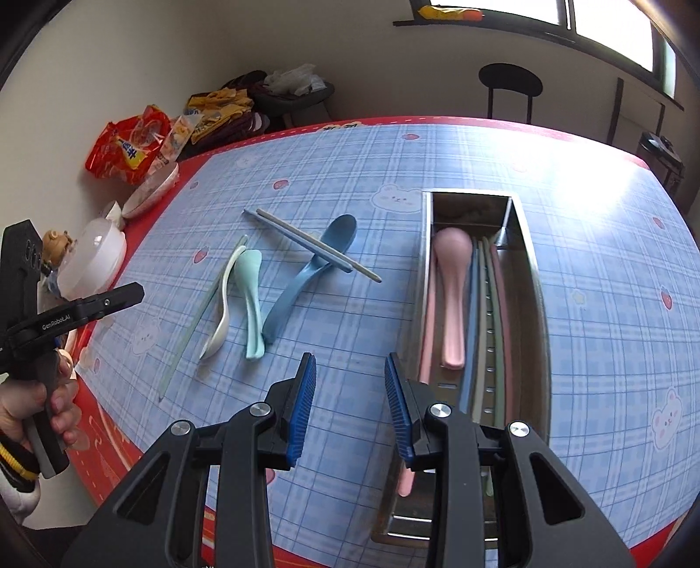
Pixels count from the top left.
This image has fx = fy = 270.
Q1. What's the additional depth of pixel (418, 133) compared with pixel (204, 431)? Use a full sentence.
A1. Compared with pixel (204, 431), pixel (418, 133) is farther from the lens by 12.6 inches.

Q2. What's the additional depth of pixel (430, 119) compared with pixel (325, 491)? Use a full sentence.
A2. Compared with pixel (325, 491), pixel (430, 119) is farther from the lens by 10.2 inches.

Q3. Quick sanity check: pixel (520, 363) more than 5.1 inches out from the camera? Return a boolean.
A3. true

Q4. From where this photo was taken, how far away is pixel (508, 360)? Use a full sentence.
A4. The z-distance from the camera to pixel (508, 360) is 6.9 inches.

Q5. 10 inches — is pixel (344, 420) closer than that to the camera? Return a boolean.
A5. true

